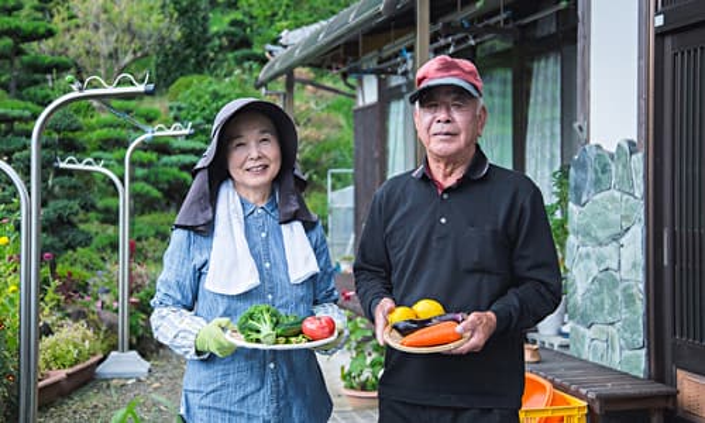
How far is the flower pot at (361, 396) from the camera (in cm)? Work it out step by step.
Opposite edges: (341, 392), (377, 396)
Actual size ≈ 24.3 cm
Size in the image = √((377 − 341)² + (396 − 392)²) = 36 px
Focal length ≈ 950 px
Distance from the camera = focal length × actual size / size in the image = 950 × 24.3 / 36 = 641.2 cm
